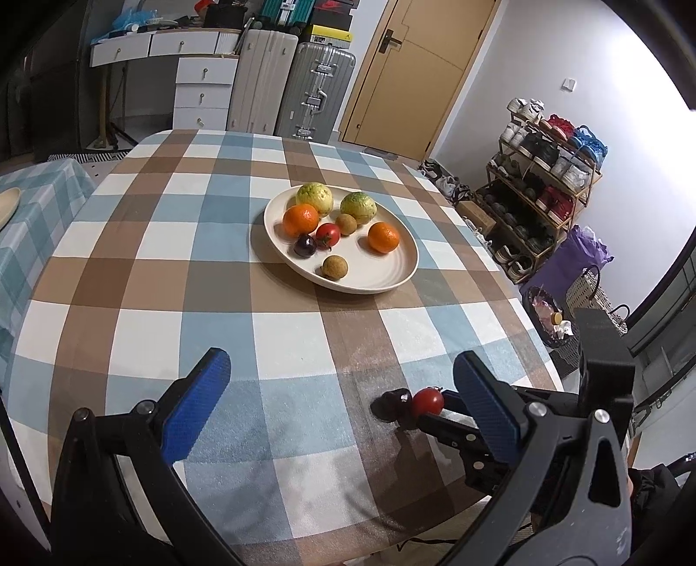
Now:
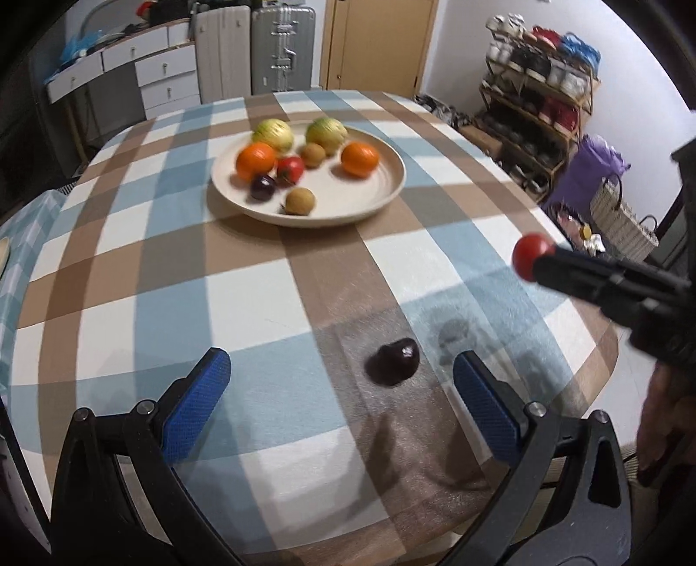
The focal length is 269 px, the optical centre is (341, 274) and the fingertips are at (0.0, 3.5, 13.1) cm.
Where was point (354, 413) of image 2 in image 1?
[363, 440]
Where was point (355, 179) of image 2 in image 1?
[377, 254]
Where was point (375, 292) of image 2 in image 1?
[383, 351]
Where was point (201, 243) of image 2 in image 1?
[247, 282]
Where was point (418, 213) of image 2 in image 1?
[420, 292]
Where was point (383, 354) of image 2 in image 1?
[386, 397]
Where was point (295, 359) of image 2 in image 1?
[321, 393]
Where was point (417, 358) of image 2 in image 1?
[410, 405]
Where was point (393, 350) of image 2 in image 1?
[394, 395]
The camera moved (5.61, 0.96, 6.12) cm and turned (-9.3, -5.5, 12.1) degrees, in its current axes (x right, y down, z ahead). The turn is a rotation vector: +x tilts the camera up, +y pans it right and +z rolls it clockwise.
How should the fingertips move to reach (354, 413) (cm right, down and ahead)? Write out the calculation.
In image 1: (363, 440)
Lens distortion: too large to triangulate
Estimated depth: about 15.9 cm
Right of the camera: about 0.9 cm
Down from the camera: about 9.2 cm
Offset = (right, down, depth) - fingertips = (0.9, 9.2, 15.9) - (0.0, 3.5, 13.1) = (0.9, 5.7, 2.8) cm
Would closing now pinch that exact spot? no
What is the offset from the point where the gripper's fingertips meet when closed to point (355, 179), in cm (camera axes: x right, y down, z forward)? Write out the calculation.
In image 1: (377, 254)
Lens distortion: small
Without the rotation = (377, 254) rotated by (9.3, 5.5, -12.1) degrees = (395, 198)
Shift in x = 395 - 355 = 40 px
Pixels from centre = 395 - 341 = 54 px
Depth = (focal length * move right - pixels from centre * move ahead) / shift = (269 * 5.61 - 54 * 6.12) / 40 = (1509.09 - 330.48) / 40 = 1178.61 / 40 = 29.5 cm
Right of the camera: about 1.7 cm
Down from the camera: about -10.9 cm
Offset = (right, down, depth) - fingertips = (1.7, -10.9, 29.5) - (0.0, 3.5, 13.1) = (1.7, -14.4, 16.4) cm
Would closing now pinch that exact spot? no
